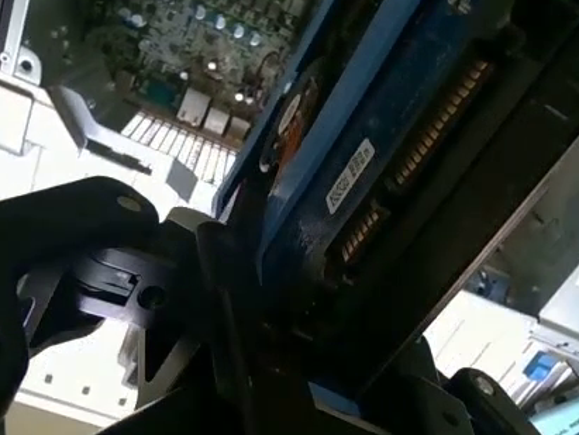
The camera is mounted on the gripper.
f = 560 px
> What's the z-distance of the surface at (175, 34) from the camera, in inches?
16.3 in
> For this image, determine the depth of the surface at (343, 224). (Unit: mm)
103 mm
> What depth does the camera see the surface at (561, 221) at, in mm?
364 mm
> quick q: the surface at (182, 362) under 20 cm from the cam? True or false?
true
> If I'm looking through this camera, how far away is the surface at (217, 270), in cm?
10.5 cm
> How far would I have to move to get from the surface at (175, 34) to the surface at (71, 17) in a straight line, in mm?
75 mm
